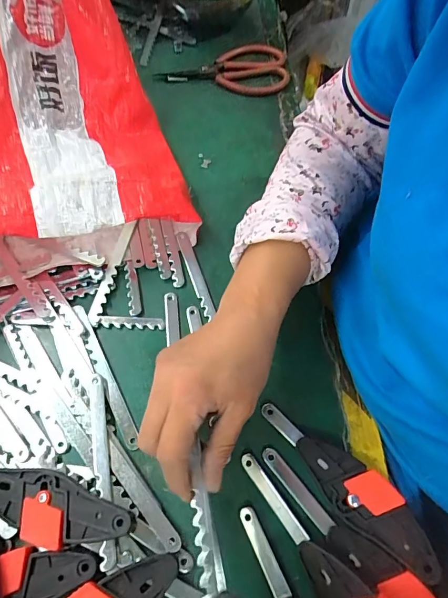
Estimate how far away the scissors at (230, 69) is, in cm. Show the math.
Edges: (154, 75), (290, 75)
Actual size across the line of sight ≈ 19.2 cm
Size in the image = 290 − 154 = 136 px
Focal length ≈ 400 px
Distance = focal length × actual size / size in the image = 400 × 19.2 / 136 = 56.5 cm
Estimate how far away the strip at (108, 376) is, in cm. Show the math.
Edges: (74, 306), (136, 450)
Actual size across the line of sight ≈ 14.4 cm
Size in the image = √((136 − 74)² + (450 − 306)²) = 157 px
Distance = focal length × actual size / size in the image = 400 × 14.4 / 157 = 36.7 cm
